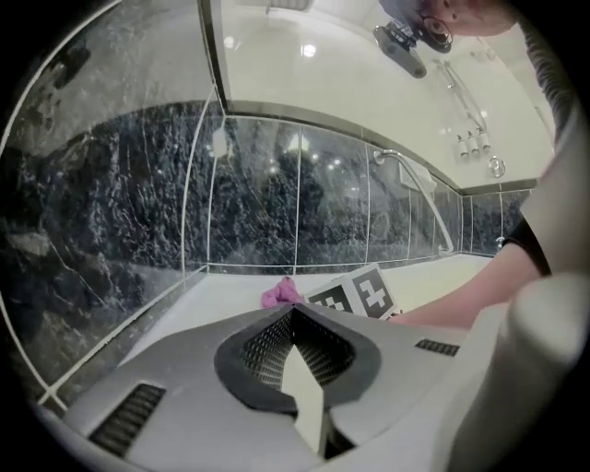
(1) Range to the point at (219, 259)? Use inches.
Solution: 12.4 inches
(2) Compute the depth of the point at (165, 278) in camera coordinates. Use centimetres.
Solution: 14.4 centimetres
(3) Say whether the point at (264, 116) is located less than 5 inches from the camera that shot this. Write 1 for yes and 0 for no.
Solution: 0
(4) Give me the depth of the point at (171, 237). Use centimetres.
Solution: 16.0 centimetres
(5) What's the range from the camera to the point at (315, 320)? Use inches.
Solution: 3.1 inches
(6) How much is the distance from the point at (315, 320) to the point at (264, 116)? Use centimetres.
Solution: 45.9 centimetres
